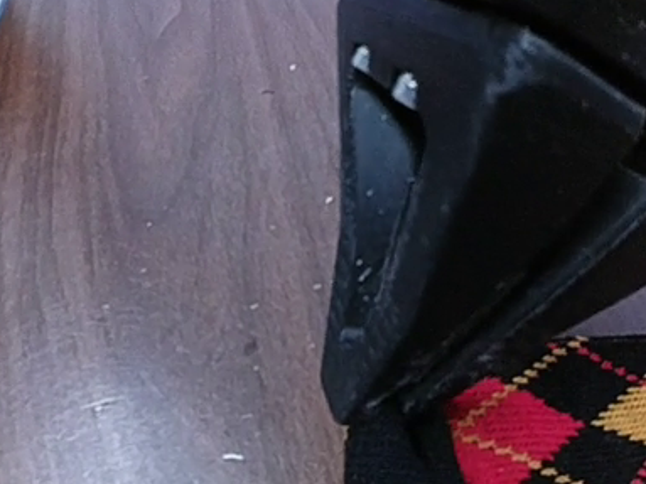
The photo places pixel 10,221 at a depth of 160 mm.
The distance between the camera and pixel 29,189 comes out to 168 mm.
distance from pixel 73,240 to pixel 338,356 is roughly 92 mm
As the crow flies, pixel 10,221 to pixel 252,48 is 111 mm.
